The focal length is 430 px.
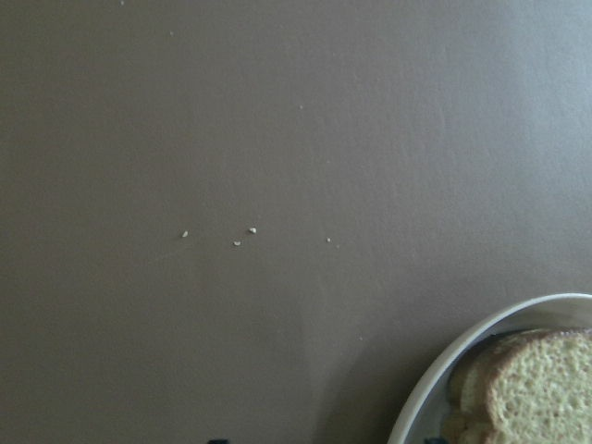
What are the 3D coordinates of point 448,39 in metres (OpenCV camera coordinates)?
(0.079, -0.096, 0.223)

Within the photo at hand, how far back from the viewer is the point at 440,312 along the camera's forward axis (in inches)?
8.37

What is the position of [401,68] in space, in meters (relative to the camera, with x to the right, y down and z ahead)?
(0.052, -0.077, 0.214)

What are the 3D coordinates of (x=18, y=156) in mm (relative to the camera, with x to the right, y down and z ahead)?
(-104, -25, 160)

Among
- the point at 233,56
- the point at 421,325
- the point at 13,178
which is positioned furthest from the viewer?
the point at 421,325

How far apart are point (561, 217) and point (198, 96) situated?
205mm

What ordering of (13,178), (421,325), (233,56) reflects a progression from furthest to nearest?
(421,325) → (233,56) → (13,178)

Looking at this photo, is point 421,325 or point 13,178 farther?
point 421,325

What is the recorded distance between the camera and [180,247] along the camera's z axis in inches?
6.93

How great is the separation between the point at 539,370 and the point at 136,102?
0.199 m

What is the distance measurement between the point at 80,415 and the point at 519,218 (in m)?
0.226

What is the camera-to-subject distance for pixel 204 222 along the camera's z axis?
0.180 m

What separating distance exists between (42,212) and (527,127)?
0.789 ft

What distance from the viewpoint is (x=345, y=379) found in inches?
7.68

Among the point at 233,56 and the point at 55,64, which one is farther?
the point at 233,56

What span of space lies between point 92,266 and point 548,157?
237mm

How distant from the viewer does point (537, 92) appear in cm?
24.0

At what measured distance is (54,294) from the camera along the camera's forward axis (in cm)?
16.1

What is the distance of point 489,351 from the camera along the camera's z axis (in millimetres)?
186

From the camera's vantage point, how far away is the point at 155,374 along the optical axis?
0.171 m

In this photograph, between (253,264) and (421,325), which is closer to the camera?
(253,264)

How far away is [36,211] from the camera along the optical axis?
0.161 metres

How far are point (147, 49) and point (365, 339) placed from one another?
15.8cm
